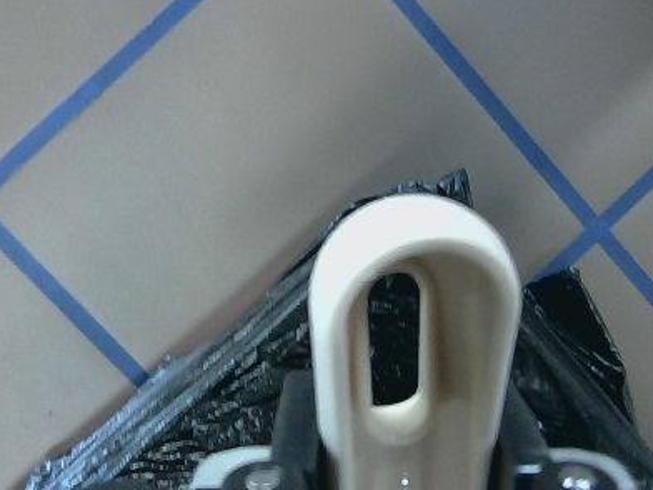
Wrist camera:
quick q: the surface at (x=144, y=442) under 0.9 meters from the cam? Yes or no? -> Yes.
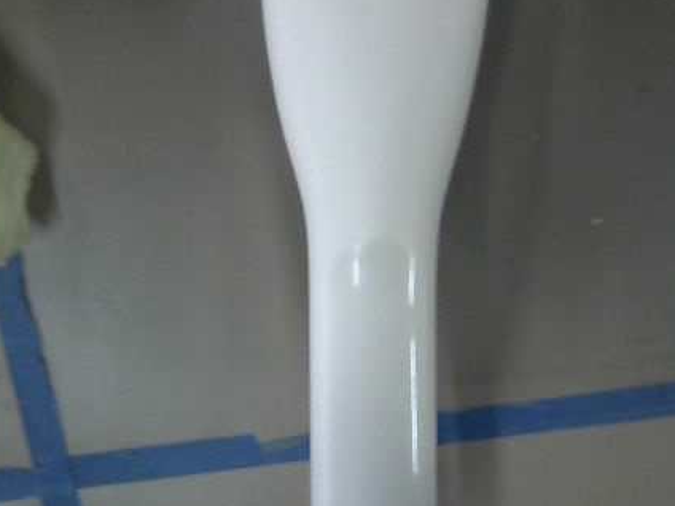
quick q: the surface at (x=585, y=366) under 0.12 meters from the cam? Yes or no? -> No.
